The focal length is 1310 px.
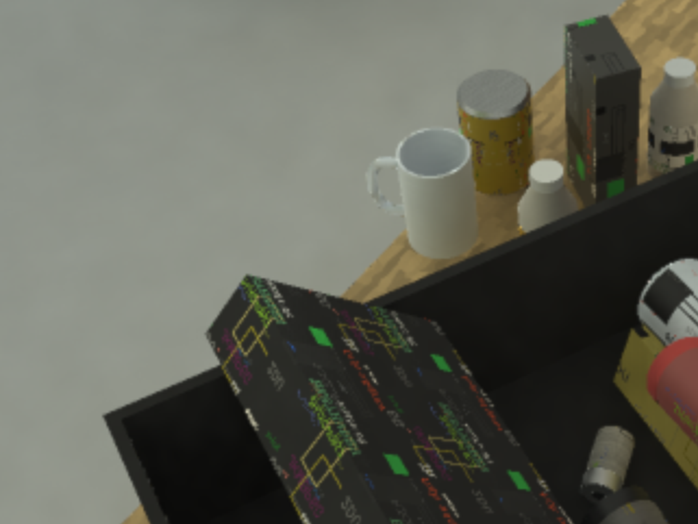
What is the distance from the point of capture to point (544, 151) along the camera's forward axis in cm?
139.7

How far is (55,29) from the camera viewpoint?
2.770 m

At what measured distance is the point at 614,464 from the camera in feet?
3.514

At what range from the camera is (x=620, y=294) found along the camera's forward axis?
3.841 ft

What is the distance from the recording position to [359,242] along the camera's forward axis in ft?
7.323

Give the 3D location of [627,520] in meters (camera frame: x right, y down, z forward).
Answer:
(0.216, 0.200, 0.995)

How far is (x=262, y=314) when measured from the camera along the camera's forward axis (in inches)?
35.91

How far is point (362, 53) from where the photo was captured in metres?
2.585

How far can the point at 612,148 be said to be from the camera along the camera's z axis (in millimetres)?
1240

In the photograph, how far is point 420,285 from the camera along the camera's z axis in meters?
1.056
